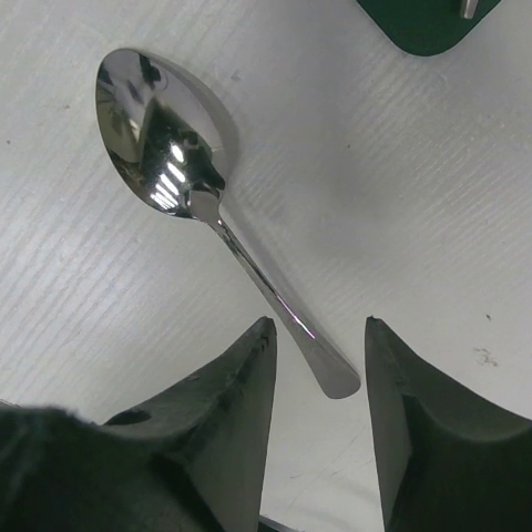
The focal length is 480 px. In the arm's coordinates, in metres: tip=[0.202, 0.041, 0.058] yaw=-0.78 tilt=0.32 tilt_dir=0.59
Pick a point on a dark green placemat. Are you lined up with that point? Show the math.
Dark green placemat: pixel (422, 24)
Spot straight below the gripper: (313, 251)
Gap right in the picture ~ 0.034 m
Gap up in the picture ~ 0.080 m
Picture right, in the arm's axes = (cos(yaw), sin(yaw)) = (cos(-0.78), sin(-0.78)) = (0.711, -0.703)
Picture up, in the arm's axes = (-sin(yaw), cos(yaw)) = (0.703, 0.711)
Move = gap right * picture right + gap up * picture up = 0.034 * (0.711, -0.703) + 0.080 * (0.703, 0.711) = (0.080, 0.033) m
Target = tip + move = (0.202, 0.041) + (0.080, 0.033) = (0.282, 0.074) m
Distance to move = sqrt(0.080**2 + 0.033**2) = 0.087 m
Lined up (within 0.02 m)? 0.087 >= 0.02, so no
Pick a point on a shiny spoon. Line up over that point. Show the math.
Shiny spoon: pixel (159, 110)
Spot straight below the gripper: (313, 251)
Gap right in the picture ~ -0.048 m
Gap up in the picture ~ 0.058 m
Picture right, in the arm's axes = (cos(yaw), sin(yaw)) = (cos(-0.78), sin(-0.78)) = (0.711, -0.703)
Picture up, in the arm's axes = (-sin(yaw), cos(yaw)) = (0.703, 0.711)
Move = gap right * picture right + gap up * picture up = -0.048 * (0.711, -0.703) + 0.058 * (0.703, 0.711) = (0.007, 0.075) m
Target = tip + move = (0.202, 0.041) + (0.007, 0.075) = (0.209, 0.116) m
Distance to move = sqrt(0.007**2 + 0.075**2) = 0.075 m
Lined up before moving (within 0.02 m)? 0.075 >= 0.02, so no
